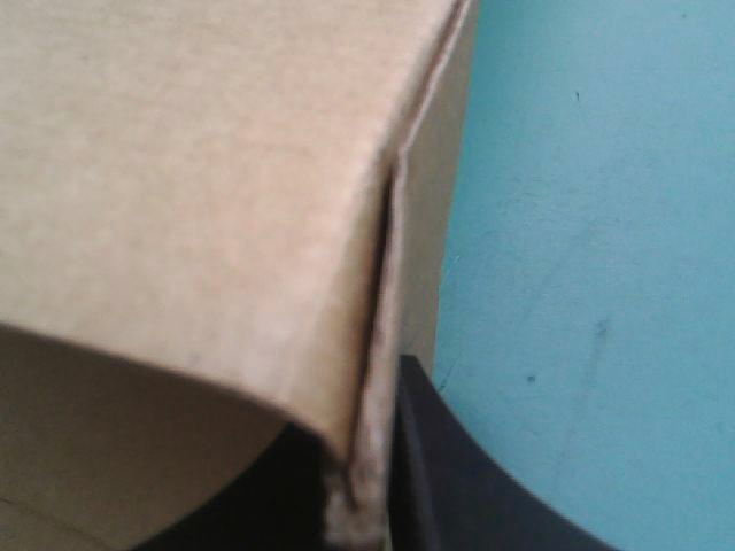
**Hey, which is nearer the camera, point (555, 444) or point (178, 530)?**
point (178, 530)

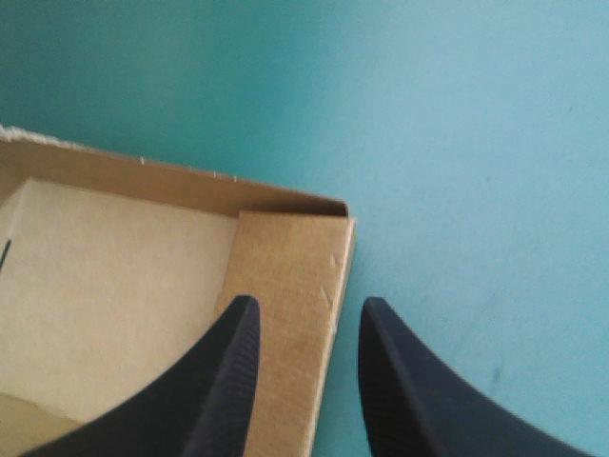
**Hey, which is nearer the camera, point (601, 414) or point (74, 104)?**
point (601, 414)

